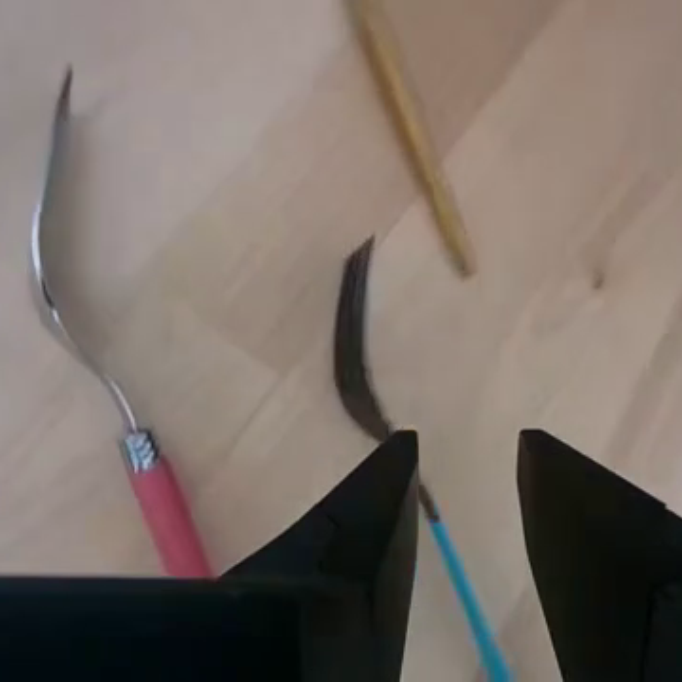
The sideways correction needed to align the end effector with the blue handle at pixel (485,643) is 1cm right.
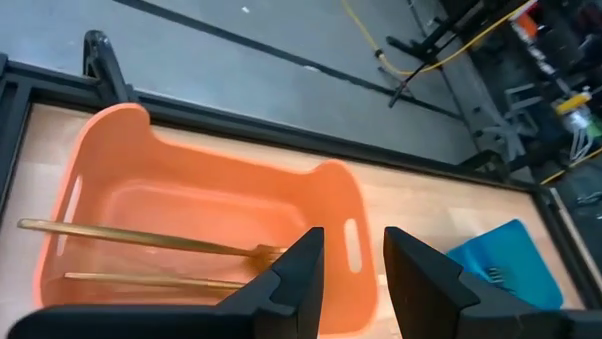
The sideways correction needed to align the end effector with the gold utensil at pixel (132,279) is 13cm left.
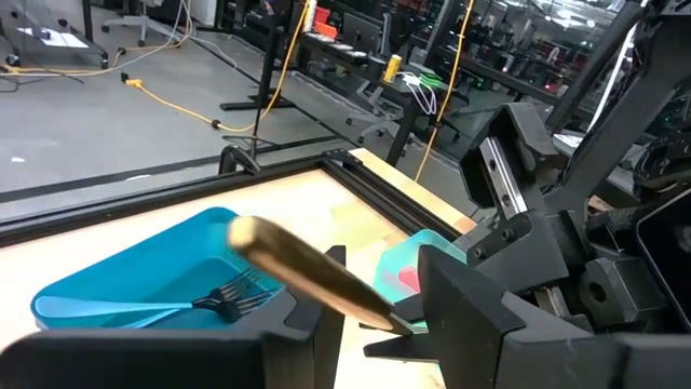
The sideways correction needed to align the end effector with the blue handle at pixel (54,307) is 22cm left.
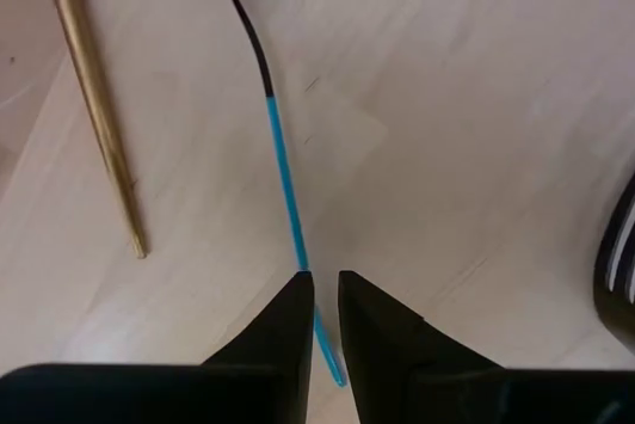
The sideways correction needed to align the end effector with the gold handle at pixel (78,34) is 7cm left.
